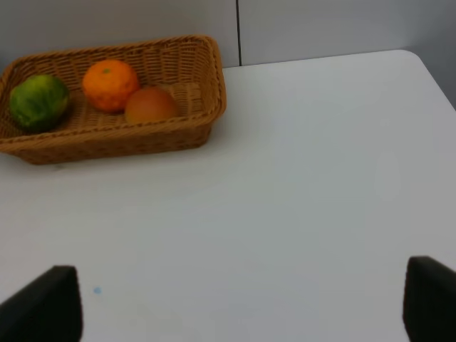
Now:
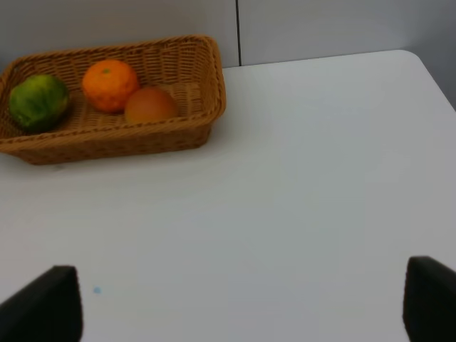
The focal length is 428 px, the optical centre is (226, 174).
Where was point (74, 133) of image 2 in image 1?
[74, 133]
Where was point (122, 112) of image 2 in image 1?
[122, 112]
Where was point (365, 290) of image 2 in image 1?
[365, 289]
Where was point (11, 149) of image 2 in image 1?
[11, 149]
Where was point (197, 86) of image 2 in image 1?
[197, 86]
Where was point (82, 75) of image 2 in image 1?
[82, 75]
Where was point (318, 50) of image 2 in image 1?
[319, 50]
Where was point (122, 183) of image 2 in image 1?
[122, 183]
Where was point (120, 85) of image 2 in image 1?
[120, 85]
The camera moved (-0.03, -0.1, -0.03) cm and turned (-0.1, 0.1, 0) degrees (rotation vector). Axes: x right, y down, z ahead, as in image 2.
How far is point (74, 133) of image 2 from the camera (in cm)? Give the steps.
In image 1: (74, 133)
Lens distortion: small
With the camera's turn undone = (74, 133) rotated by (0.1, -0.1, 0) degrees = (73, 132)
Shift in x = 73 - 74 = -1 px, too small to triangulate
Estimated depth ~ 48.9 cm
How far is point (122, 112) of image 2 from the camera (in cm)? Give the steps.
In image 1: (122, 112)
Lens distortion: small
With the camera's turn undone = (122, 112) rotated by (0.1, -0.1, 0) degrees = (121, 111)
Shift in x = 121 - 122 = -1 px, too small to triangulate
Estimated depth ~ 58.6 cm
